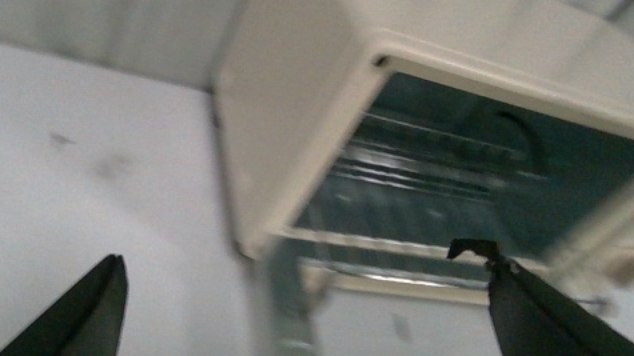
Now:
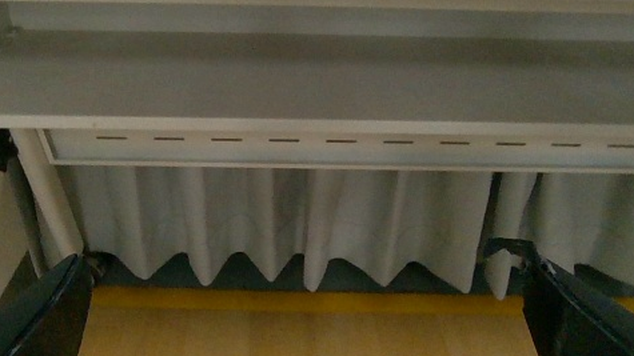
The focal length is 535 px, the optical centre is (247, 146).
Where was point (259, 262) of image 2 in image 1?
hidden
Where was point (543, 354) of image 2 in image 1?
on the gripper
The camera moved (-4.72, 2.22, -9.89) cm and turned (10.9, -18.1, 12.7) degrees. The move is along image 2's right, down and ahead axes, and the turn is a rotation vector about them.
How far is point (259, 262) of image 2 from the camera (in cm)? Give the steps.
Same point in image 1: hidden, so can't triangulate
Depth by eye ≈ 96.4 cm
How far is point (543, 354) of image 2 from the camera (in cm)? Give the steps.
Same point in image 1: it moves with the camera, so can't triangulate
Depth by eye ≈ 9.1 cm
